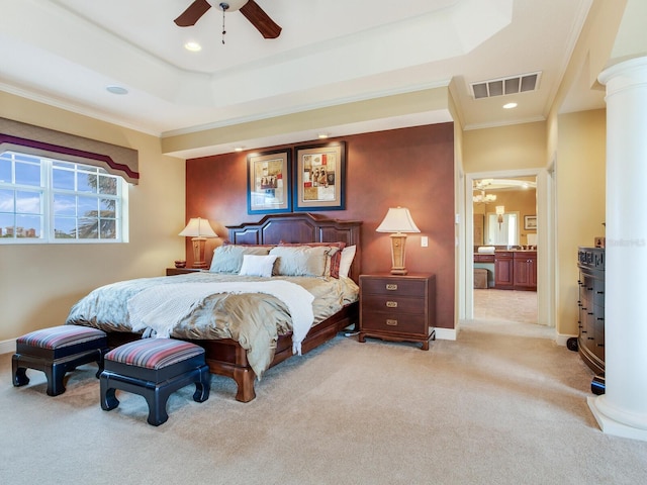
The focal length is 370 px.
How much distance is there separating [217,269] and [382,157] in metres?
2.52

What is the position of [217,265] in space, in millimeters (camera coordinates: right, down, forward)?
(-1367, 294, 4723)

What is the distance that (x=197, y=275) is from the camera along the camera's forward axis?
4.19 meters

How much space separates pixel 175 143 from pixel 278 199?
5.83 ft

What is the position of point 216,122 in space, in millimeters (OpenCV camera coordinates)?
(-1466, -1647, 5020)

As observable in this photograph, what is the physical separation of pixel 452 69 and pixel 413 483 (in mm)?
3394

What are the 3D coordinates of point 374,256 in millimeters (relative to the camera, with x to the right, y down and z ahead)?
(636, 170, 4547)

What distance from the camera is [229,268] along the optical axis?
4.62m

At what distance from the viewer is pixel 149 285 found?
3301mm

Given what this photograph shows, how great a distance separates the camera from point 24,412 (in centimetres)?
239

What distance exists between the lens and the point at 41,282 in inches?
160

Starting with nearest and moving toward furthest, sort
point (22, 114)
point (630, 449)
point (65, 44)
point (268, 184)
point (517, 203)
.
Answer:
point (630, 449) < point (65, 44) < point (22, 114) < point (268, 184) < point (517, 203)

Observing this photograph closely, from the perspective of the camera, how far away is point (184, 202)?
19.2 feet

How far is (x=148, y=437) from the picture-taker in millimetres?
2084

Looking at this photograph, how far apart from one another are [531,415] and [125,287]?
10.8 ft

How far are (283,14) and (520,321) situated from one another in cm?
475

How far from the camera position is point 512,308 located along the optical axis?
241 inches

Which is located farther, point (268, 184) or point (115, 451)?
point (268, 184)

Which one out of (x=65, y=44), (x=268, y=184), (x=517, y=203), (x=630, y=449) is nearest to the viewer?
(x=630, y=449)

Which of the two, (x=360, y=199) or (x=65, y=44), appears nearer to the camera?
(x=65, y=44)

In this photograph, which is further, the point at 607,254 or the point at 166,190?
the point at 166,190

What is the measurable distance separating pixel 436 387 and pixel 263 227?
3.20 m

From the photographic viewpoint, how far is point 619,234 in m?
2.14
